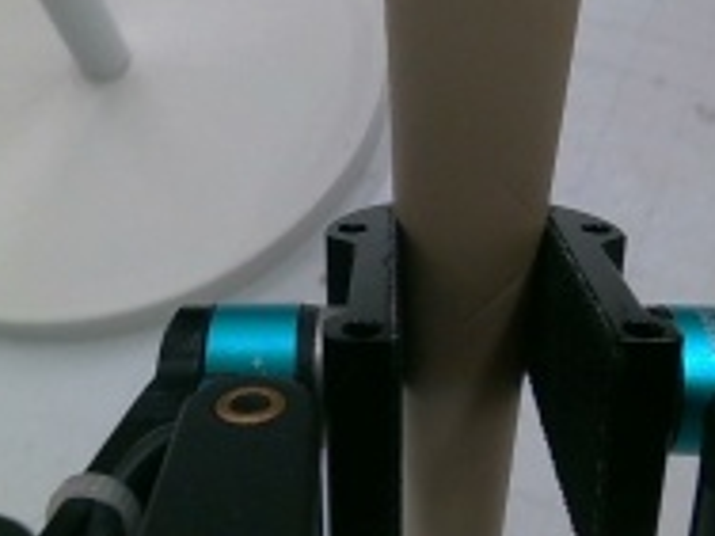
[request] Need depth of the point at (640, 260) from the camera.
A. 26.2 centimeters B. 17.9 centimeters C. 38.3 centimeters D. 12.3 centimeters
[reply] A. 26.2 centimeters
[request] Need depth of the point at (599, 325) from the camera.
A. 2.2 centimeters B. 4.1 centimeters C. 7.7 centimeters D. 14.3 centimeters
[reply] C. 7.7 centimeters
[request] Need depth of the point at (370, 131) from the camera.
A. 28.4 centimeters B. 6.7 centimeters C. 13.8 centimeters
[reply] A. 28.4 centimeters
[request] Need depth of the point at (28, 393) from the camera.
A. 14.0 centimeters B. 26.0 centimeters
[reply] B. 26.0 centimeters
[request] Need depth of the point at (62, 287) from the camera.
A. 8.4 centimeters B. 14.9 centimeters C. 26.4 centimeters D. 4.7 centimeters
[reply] C. 26.4 centimeters
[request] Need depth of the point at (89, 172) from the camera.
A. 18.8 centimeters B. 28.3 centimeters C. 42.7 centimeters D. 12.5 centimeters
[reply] B. 28.3 centimeters
